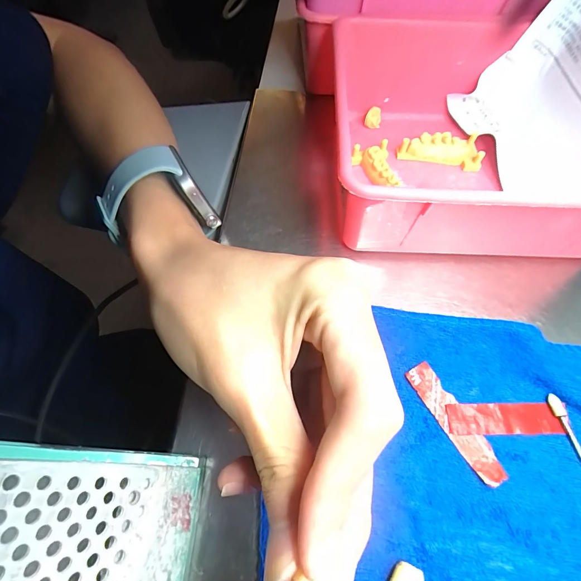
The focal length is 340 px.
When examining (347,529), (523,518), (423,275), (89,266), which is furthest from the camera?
(89,266)

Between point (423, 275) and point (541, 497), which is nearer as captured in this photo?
point (541, 497)

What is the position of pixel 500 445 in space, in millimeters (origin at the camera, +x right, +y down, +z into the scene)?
(98, 72, 161)

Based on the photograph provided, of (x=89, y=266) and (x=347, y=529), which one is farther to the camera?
(x=89, y=266)

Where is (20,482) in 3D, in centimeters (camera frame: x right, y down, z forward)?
(-9.1, 6.4, 11.6)

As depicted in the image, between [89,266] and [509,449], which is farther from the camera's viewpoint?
[89,266]

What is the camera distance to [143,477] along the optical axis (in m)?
0.148

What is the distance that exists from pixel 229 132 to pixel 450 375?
0.905 feet

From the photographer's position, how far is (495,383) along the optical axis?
174 mm

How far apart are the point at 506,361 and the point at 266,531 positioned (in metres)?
0.142

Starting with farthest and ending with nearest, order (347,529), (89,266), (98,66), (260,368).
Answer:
(89,266) > (98,66) > (260,368) > (347,529)

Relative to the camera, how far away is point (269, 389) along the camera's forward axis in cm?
11.8

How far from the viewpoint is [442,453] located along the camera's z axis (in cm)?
16.1

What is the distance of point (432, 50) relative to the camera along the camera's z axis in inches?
8.91

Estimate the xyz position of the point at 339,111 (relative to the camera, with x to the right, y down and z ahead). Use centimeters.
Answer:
(3.9, -14.0, 27.0)

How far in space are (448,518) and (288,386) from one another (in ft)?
0.322

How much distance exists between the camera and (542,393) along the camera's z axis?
171 mm

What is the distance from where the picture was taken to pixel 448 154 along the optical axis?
23.6 cm

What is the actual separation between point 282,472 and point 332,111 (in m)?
0.243

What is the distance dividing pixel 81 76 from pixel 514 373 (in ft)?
1.081

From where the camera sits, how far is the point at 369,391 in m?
0.095

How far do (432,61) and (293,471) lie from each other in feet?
0.861

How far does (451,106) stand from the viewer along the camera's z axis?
252 millimetres
